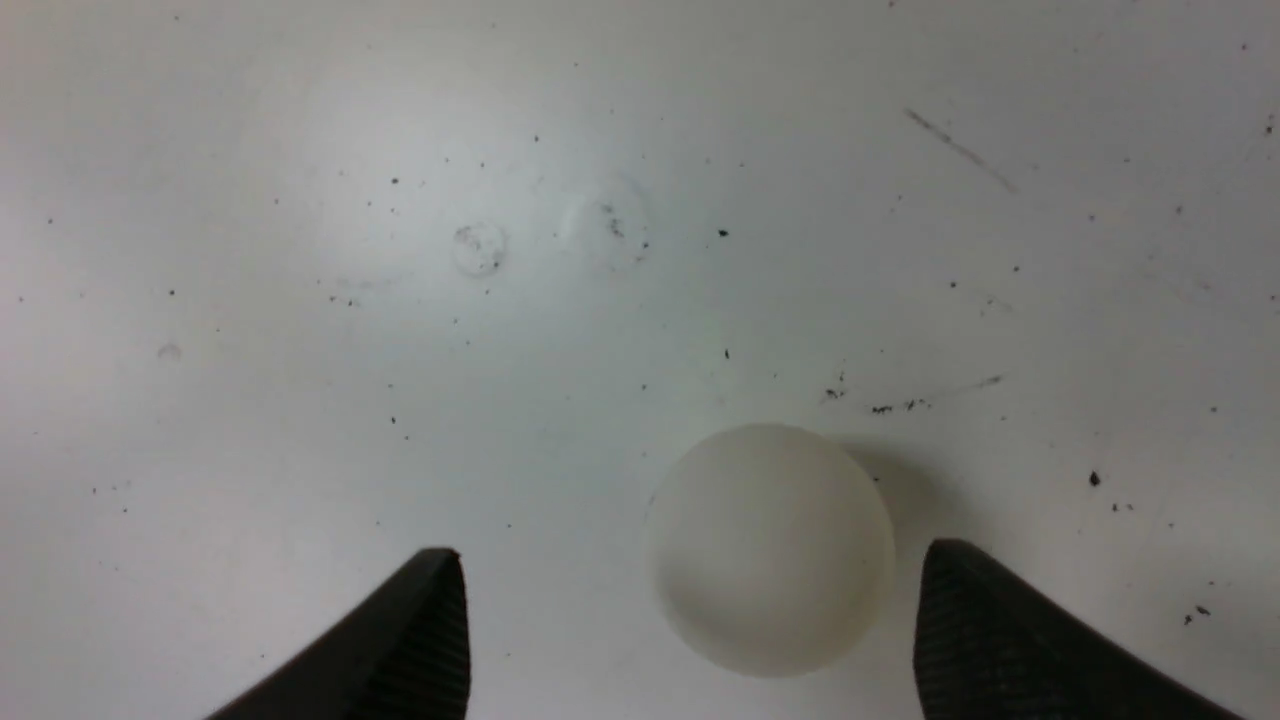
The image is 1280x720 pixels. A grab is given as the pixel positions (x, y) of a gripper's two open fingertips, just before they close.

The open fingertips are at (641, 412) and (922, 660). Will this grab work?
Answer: Yes

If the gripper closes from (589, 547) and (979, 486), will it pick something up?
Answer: Yes

